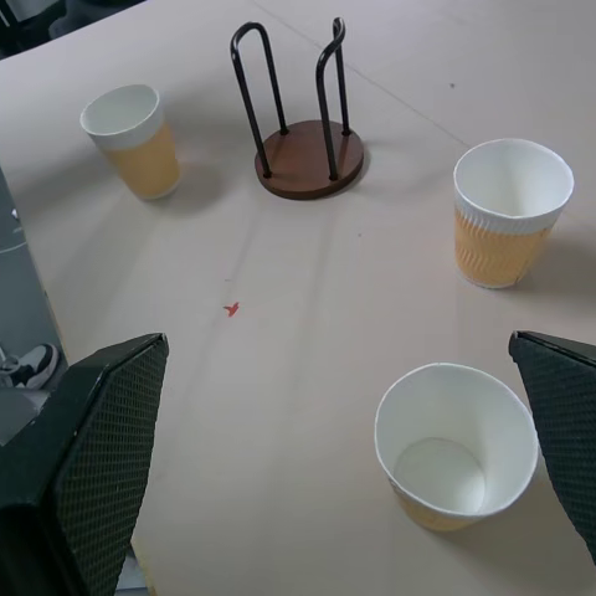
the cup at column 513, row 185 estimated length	0.099 metres
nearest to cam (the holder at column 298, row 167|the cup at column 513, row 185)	The cup
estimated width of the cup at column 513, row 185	0.063 metres
